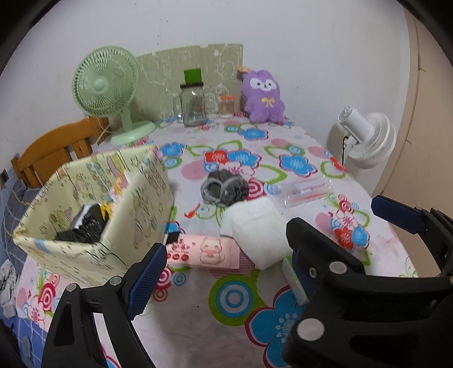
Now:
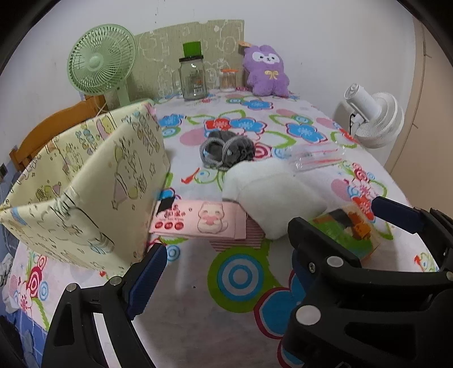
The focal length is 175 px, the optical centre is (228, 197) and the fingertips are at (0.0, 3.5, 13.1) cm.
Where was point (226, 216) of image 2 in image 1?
[223, 250]
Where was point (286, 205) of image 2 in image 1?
[273, 241]
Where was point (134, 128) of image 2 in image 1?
[145, 176]
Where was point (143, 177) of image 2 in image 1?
[154, 217]
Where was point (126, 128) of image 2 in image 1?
[140, 178]
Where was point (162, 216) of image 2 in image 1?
[170, 249]
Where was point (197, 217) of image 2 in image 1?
[199, 250]
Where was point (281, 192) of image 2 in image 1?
[269, 231]
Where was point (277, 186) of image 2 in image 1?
[266, 225]
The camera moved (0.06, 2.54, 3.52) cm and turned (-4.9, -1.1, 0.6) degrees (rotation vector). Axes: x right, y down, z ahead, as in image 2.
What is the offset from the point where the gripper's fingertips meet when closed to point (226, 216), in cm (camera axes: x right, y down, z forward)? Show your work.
Match in image 1: (223, 250)
Lens distortion: too large to triangulate
Estimated depth ≈ 16.0 cm
Right of the camera = (x - centre x) × depth / focal length = (226 - 228) × 16.0 / 175 = -0.2 cm
Down from the camera = (y - centre y) × depth / focal length = (216 - 197) × 16.0 / 175 = 1.7 cm
Offset = (right, down, depth) - fingertips = (-0.2, 1.7, 16.0) - (0.0, 3.5, 13.1) = (-0.2, -1.8, 2.9) cm
Between the fingers? no
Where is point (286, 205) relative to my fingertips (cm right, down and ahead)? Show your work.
Match in image 1: (273, 241)
Lens distortion: too large to triangulate
Estimated depth ≈ 14.6 cm
Right of the camera ≈ 5.0 cm
Down from the camera ≈ 0.6 cm
Offset = (right, down, depth) - fingertips = (5.0, 0.6, 14.6) - (0.0, 3.5, 13.1) = (5.0, -2.9, 1.5) cm
Between the fingers? no
